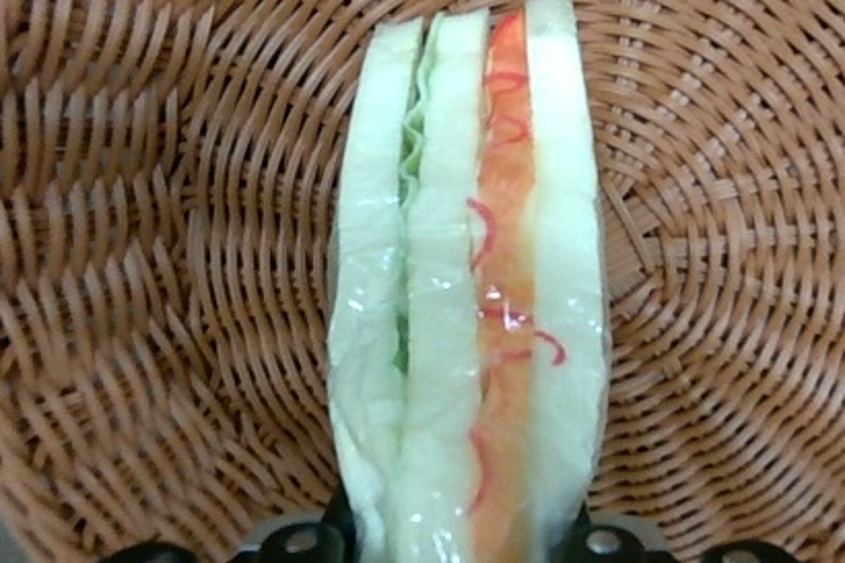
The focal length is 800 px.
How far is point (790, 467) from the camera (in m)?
0.224
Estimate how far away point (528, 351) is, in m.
0.133
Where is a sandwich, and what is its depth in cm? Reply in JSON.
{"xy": [466, 339], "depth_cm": 13.3}
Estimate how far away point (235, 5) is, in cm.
20.7
